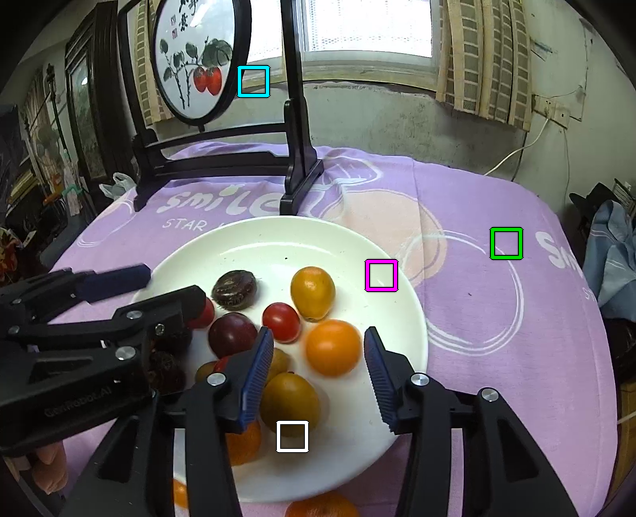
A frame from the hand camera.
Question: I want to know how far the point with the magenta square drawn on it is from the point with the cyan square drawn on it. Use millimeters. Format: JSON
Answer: {"result_mm": 998}

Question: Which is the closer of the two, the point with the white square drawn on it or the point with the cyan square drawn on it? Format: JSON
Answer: {"result": "point with the white square drawn on it"}

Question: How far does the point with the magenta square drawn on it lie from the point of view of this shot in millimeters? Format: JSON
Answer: {"result_mm": 204}

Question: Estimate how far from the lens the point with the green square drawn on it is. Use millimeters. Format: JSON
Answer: {"result_mm": 236}

